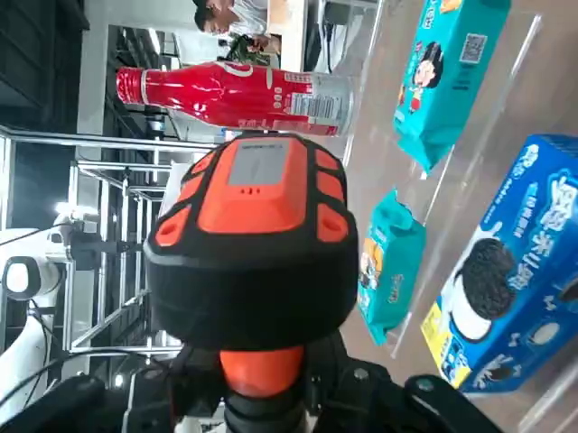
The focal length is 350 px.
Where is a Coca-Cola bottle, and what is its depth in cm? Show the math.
Location: (223, 94)
Endpoints: (117, 81), (352, 110)
Size in the image = sqrt((352 - 117)^2 + (110 - 81)^2) = 237 px
Actual size: about 18.6 cm
Distance = focal length * actual size / size in the image = 350 * 18.6 / 237 = 27.5 cm
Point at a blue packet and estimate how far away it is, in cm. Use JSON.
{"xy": [458, 31], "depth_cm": 20.0}
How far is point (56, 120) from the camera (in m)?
4.857
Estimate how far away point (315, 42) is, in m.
1.030
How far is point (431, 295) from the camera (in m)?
0.292
